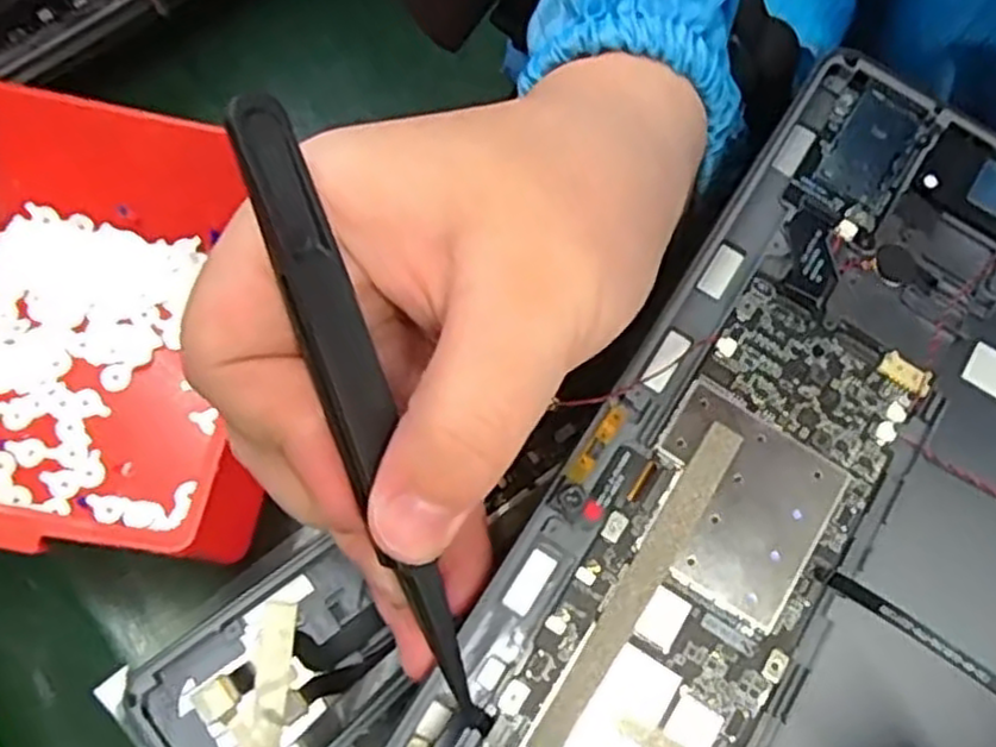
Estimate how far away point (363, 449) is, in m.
0.14
